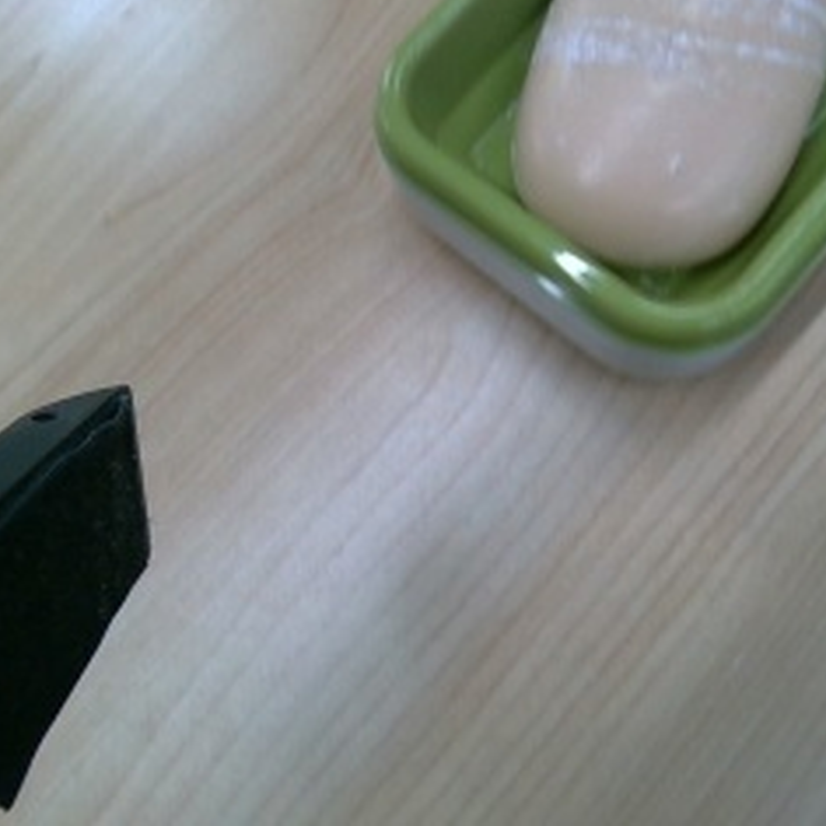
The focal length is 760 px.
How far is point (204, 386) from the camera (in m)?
0.189
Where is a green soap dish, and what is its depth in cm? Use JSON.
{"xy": [659, 323], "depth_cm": 13.8}
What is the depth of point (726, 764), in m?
0.151
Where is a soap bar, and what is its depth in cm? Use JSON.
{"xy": [680, 68], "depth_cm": 14.5}
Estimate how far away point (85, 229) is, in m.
0.206
